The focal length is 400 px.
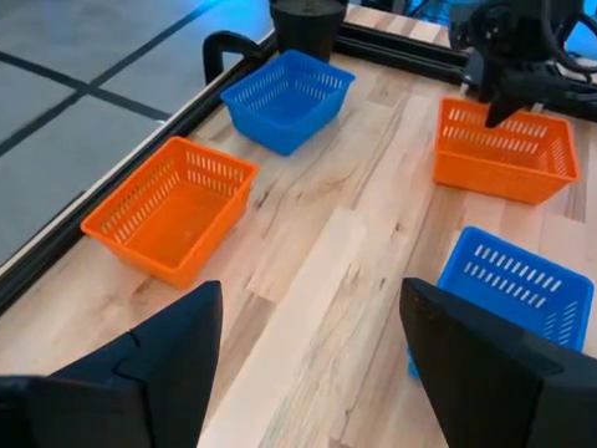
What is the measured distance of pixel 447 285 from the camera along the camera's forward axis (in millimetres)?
408

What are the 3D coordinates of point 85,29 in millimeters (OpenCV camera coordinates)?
(-1366, -1246, 2488)

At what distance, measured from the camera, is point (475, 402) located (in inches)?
2.97

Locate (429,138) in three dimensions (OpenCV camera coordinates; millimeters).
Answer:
(179, -117, 567)

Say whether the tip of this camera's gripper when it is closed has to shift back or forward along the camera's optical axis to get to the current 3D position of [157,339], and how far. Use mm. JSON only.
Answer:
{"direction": "back", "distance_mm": 40}

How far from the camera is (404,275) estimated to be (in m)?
0.423

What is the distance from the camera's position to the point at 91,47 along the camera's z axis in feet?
7.701

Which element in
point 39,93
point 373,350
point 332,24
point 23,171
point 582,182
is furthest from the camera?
point 39,93

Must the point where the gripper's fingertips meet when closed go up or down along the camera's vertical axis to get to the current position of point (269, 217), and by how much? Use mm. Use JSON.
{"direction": "up", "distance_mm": 28}

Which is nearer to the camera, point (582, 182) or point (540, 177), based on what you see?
point (540, 177)

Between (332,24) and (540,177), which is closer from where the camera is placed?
(540,177)

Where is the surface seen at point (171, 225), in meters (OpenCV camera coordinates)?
(-0.141, 0.002, 0.435)

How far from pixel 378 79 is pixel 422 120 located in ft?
0.377

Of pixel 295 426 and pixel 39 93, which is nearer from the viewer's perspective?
pixel 295 426

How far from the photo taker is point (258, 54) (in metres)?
0.641

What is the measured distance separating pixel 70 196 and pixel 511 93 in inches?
63.77

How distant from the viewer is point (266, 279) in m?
0.409

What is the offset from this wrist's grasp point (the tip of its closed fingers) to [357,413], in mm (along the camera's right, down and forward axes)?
(45, 137, 225)

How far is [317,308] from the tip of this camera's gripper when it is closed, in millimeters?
290

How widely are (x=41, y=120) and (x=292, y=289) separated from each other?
202.8 centimetres

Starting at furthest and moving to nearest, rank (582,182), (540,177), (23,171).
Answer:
(23,171), (582,182), (540,177)

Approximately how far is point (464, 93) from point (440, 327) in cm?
63.8

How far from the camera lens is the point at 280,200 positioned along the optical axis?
478 millimetres

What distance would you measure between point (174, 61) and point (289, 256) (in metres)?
2.206

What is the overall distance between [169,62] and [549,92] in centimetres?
223.7

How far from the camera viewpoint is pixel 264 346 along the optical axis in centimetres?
36.5

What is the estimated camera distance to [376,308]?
39.7 cm
